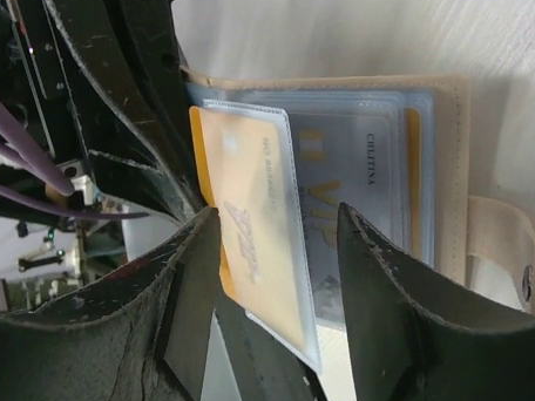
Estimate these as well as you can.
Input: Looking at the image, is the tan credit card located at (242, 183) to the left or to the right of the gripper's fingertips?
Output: left
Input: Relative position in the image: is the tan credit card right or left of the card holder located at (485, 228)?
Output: left
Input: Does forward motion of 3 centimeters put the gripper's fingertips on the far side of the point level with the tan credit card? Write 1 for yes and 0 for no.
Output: 1
